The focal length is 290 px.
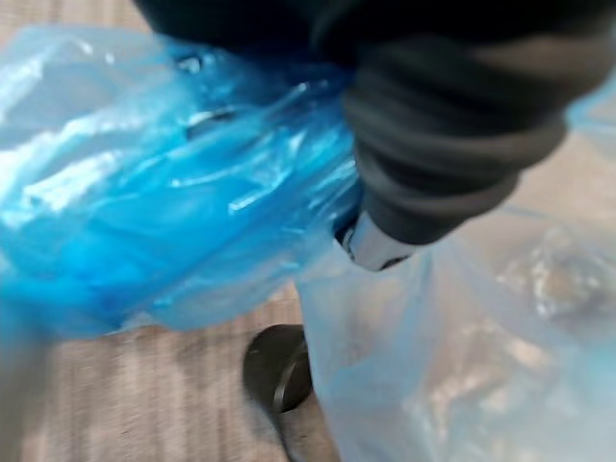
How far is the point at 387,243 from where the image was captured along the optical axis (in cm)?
10.0

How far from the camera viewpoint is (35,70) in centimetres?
9.9

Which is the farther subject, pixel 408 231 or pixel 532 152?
pixel 408 231

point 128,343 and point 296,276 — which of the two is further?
point 128,343

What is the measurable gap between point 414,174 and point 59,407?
621mm

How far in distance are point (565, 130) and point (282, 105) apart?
2.88 inches

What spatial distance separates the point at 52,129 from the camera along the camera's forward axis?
0.088 metres

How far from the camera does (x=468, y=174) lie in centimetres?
6.9

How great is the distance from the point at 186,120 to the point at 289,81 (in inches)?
1.31

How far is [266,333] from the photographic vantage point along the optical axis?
22.78 inches

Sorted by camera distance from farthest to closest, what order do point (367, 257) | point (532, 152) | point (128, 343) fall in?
point (128, 343)
point (367, 257)
point (532, 152)

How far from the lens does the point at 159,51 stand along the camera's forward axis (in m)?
0.095

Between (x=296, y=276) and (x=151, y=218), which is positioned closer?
(x=151, y=218)

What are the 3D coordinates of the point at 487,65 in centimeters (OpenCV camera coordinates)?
(2.9, -3.0, 5.0)

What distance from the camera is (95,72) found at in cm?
9.9

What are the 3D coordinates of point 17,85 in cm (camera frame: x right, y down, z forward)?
(-10.2, -5.3, 9.7)

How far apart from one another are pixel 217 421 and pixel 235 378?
7.7 cm

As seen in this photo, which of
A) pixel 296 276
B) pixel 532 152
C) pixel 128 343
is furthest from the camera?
pixel 128 343

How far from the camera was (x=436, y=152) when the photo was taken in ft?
0.216

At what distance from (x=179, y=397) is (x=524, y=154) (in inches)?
24.69

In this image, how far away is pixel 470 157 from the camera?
0.066 metres

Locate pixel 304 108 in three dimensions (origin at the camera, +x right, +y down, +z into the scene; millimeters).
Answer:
(-4, -40, 89)
